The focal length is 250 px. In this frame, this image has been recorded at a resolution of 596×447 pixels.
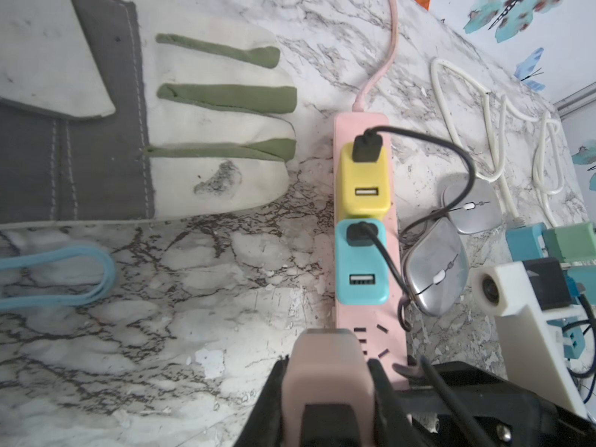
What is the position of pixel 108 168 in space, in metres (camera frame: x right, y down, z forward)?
(-0.098, -0.027, 0.142)

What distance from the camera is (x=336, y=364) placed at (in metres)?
0.07

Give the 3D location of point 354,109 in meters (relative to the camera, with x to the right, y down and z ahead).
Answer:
(0.053, -0.099, 0.231)

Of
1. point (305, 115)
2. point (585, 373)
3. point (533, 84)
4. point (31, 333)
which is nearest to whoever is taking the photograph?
point (31, 333)

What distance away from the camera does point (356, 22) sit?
272 mm

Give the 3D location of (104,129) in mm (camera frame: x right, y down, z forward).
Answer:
(-102, -47, 144)

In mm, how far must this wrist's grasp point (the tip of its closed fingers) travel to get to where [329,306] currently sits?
89

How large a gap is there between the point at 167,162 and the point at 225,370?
0.12 meters

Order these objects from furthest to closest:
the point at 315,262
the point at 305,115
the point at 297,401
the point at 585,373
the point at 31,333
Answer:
the point at 585,373 > the point at 305,115 > the point at 315,262 > the point at 31,333 > the point at 297,401

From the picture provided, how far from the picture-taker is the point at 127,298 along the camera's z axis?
13.6 cm

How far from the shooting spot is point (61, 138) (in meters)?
0.14

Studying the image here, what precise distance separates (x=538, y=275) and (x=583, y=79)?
2.286ft

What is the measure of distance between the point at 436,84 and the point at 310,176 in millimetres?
238

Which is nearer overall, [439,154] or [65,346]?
[65,346]

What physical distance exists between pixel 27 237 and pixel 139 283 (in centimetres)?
4.8

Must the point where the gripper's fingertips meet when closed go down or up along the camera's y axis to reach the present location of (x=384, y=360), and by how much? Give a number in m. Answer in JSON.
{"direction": "down", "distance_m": 0.028}

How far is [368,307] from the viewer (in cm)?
15.6

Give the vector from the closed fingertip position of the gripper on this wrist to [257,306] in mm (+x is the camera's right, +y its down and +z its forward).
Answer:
(-34, -3, 68)

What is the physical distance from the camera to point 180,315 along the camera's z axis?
0.14m

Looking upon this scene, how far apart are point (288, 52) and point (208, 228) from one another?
0.526 feet

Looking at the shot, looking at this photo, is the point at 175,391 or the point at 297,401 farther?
the point at 175,391

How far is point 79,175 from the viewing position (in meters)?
0.14

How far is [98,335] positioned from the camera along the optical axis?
0.13 metres

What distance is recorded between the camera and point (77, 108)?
0.14m

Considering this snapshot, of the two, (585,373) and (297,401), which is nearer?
(297,401)

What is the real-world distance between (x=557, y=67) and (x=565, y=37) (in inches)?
3.20

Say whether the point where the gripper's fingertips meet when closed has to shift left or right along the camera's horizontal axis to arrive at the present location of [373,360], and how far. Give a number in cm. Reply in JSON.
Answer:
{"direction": "right", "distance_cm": 1.9}
